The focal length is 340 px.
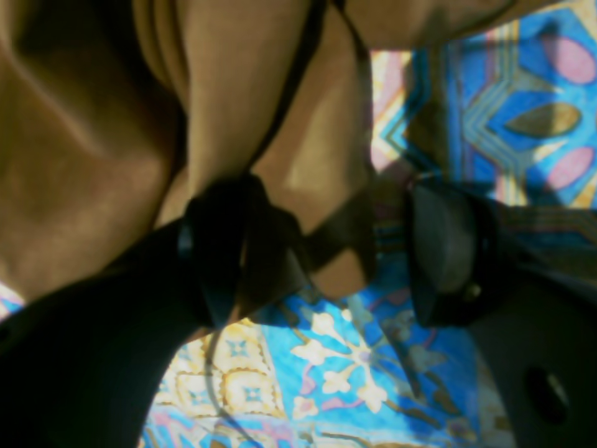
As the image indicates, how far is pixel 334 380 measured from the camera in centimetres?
15.2

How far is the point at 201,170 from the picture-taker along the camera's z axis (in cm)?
10.1

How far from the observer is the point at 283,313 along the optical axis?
0.147m

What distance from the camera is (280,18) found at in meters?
0.088

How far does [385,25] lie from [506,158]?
5.3 centimetres

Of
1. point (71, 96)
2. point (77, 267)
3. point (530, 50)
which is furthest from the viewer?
point (77, 267)

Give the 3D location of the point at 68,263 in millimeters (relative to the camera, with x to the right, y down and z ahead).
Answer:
(-86, 15, 136)

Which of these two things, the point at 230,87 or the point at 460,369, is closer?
the point at 230,87

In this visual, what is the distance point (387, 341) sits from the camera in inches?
5.31

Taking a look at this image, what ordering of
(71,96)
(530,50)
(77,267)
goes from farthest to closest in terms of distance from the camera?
(77,267)
(71,96)
(530,50)

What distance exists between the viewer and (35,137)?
0.125 m

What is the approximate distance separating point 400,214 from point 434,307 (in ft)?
0.138

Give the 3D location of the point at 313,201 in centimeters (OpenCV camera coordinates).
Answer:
(0.4, -0.6, 9.6)

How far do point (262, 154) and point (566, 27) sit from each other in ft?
0.292

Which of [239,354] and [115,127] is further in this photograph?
[239,354]

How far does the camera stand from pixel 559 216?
9.7 cm

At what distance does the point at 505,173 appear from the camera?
0.098 meters

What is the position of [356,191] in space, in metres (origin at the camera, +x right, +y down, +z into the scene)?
(0.016, -0.009, 0.094)

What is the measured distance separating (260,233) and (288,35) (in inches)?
2.25

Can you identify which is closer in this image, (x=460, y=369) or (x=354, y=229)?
(x=354, y=229)

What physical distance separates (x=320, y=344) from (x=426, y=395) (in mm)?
50

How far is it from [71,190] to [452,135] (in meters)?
0.131

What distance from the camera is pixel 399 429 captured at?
0.150 metres
